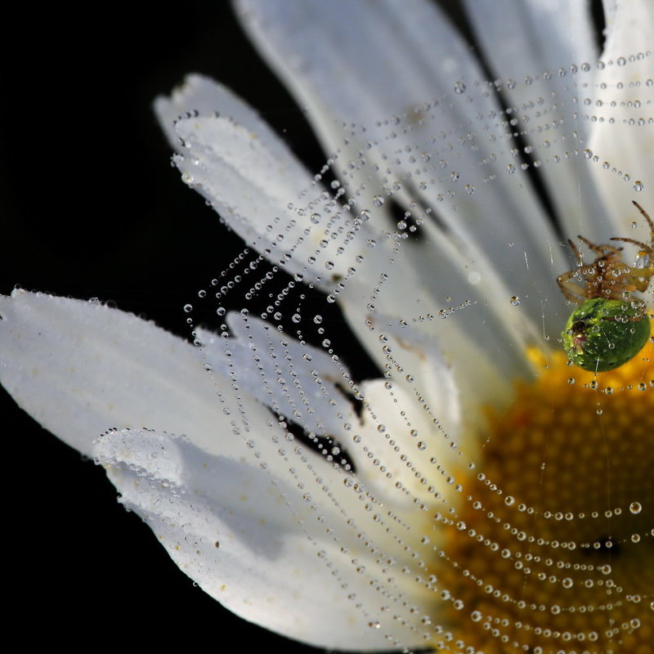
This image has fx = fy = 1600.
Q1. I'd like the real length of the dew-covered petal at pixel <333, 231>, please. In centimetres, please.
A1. 1.6 cm

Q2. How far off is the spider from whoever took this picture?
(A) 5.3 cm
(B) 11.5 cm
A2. (A)

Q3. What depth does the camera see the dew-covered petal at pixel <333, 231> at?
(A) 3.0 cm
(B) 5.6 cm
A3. (B)

